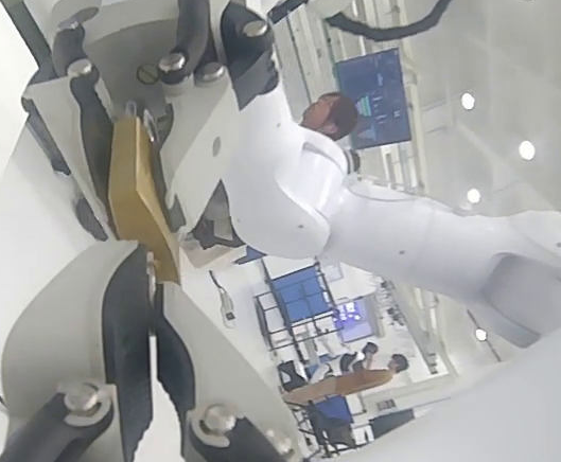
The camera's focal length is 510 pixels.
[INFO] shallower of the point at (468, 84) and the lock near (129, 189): lock near (129, 189)
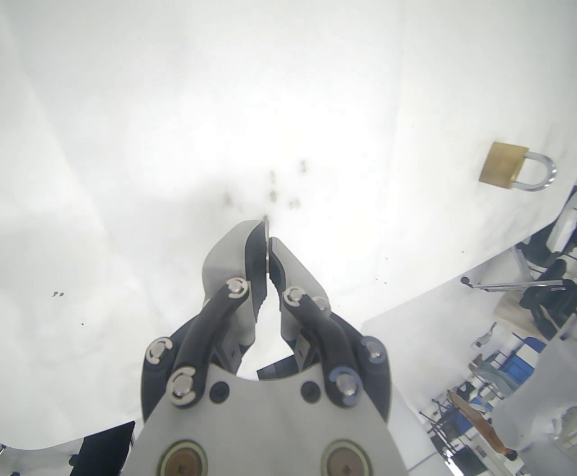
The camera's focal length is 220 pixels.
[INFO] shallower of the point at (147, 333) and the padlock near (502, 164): point at (147, 333)
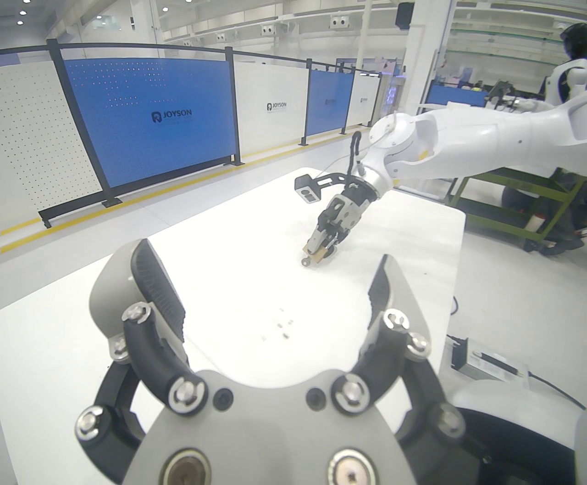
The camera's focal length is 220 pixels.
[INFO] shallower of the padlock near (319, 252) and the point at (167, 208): padlock near (319, 252)
